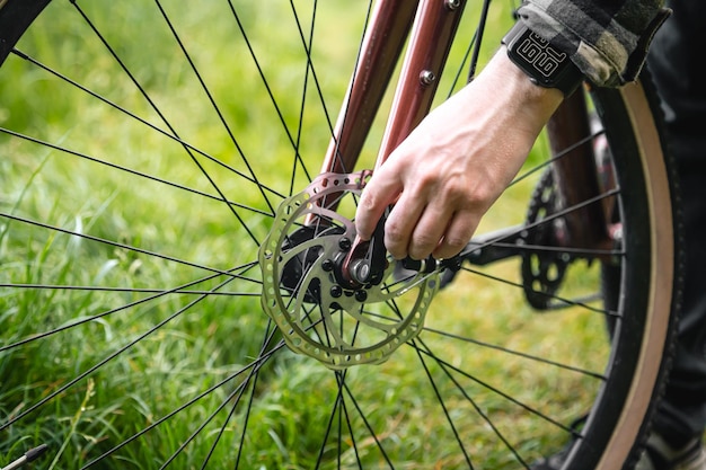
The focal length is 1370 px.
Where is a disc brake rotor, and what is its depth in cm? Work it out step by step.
Location: (327, 285)
Edge pixels: (287, 200), (381, 360)
Span in pixels = sqrt((381 - 287)^2 + (360 - 200)^2) = 186 px
Real span ≈ 15.1 cm
Distance from the camera = focal length * real span / span in pixels = 1370 * 15.1 / 186 = 111.2 cm
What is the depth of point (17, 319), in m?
1.359
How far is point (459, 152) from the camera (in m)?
0.975
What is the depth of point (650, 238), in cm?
128.4
